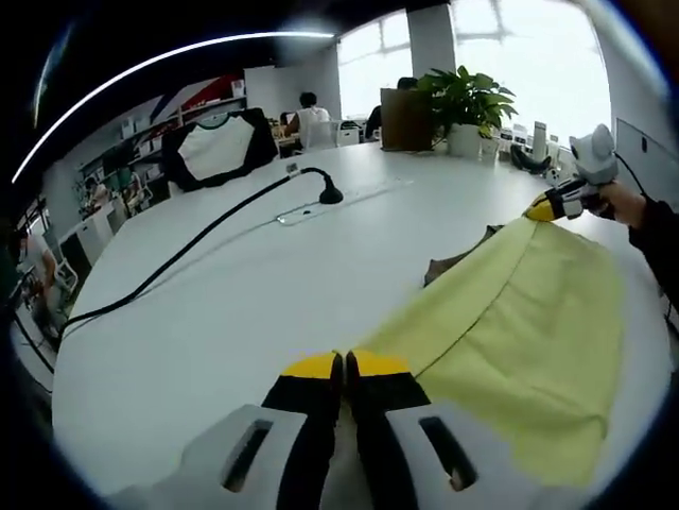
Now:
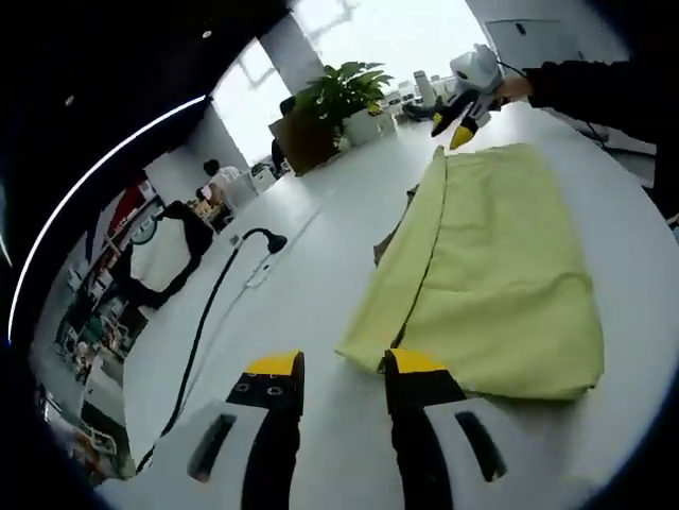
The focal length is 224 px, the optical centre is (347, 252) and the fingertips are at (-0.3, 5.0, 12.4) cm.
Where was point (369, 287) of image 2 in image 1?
[409, 304]
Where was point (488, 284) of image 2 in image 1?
[524, 376]
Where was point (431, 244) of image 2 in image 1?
[492, 296]
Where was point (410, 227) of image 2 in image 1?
[479, 264]
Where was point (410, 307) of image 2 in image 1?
[440, 353]
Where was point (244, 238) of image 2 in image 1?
[302, 172]
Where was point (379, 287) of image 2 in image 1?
[422, 313]
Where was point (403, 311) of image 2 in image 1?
[432, 354]
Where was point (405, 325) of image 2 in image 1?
[426, 370]
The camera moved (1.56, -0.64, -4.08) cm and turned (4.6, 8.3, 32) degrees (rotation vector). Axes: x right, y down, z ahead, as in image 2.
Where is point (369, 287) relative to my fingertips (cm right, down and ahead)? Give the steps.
Match in image 1: (409, 304)
Lens distortion: small
With the camera's turn undone = (409, 304) rotated by (-4.6, -8.3, -32) degrees = (400, 289)
Shift in x = 400 - 369 = 31 px
Pixels from centre = 400 - 347 = 53 px
Depth = (focal length × move right - pixels from centre × move ahead) / shift = (224 × 1.56 - 53 × (-4.08)) / 31 = (349.44 - (-216.24)) / 31 = 565.68 / 31 = 18.2 cm
Right of the camera = (x - centre x) × depth / focal length = (369 - 347) × 18.2 / 224 = 1.8 cm
Down from the camera = (y - centre y) × depth / focal length = (287 - 252) × 18.2 / 224 = 2.8 cm
From the fingertips = (right, down, depth) - fingertips = (1.8, 2.8, 18.2) - (-0.3, 5.0, 12.4) = (2.1, -2.2, 5.8) cm
If I closed now, would that point be between the fingertips? no
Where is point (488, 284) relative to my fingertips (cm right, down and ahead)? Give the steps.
Match in image 1: (524, 376)
Lens distortion: too large to triangulate
Depth by eye ≈ 13.8 cm
Right of the camera ≈ 10.3 cm
Down from the camera ≈ 2.3 cm
From the fingertips = (right, down, depth) - fingertips = (10.3, 2.3, 13.8) - (-0.3, 5.0, 12.4) = (10.6, -2.7, 1.4) cm
If I closed now, would that point be between the fingertips? no
